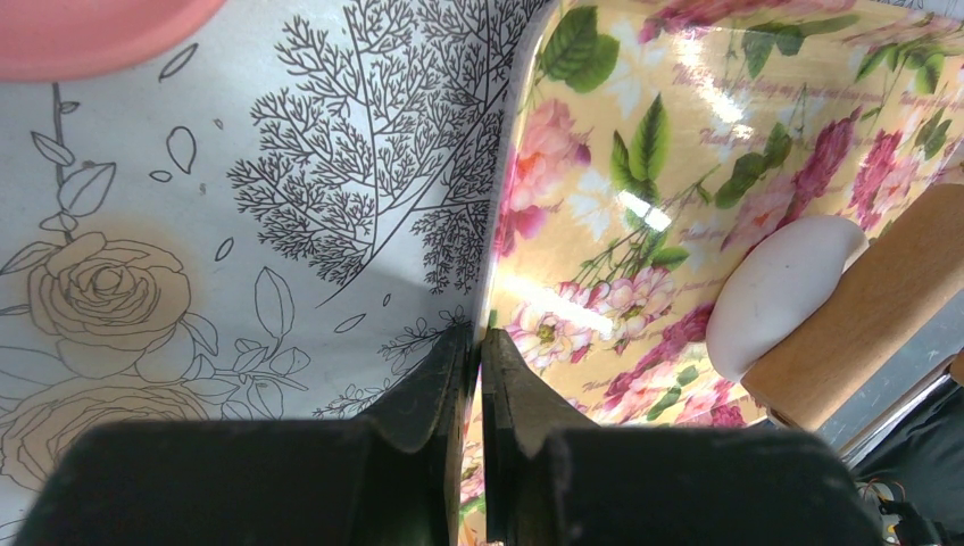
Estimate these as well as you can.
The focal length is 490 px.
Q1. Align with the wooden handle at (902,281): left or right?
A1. right

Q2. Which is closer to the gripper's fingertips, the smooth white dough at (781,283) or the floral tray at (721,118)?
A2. the floral tray

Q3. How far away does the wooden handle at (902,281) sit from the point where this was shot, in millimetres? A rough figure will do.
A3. ~180 millimeters

